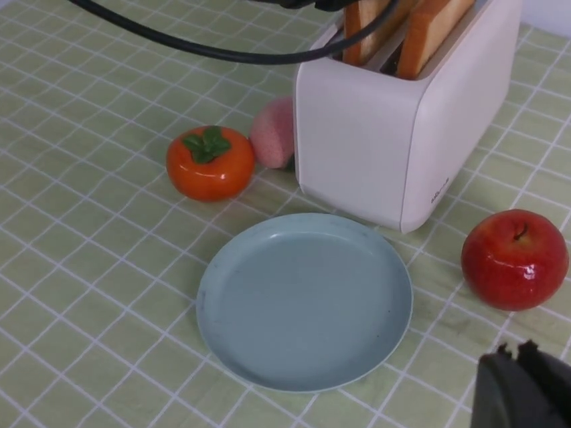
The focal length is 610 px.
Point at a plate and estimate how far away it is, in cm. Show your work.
Pixel: (304, 299)
Opposite edges: (196, 302), (412, 302)
Size in pixels = 412 - 196 = 216 px
Actual size ~ 18.8 cm
Distance from the camera = focal length * actual size / size in pixels = 610 * 18.8 / 216 = 53.1 cm
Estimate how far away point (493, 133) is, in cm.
66.2
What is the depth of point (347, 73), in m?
0.469
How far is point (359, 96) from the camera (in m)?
0.468
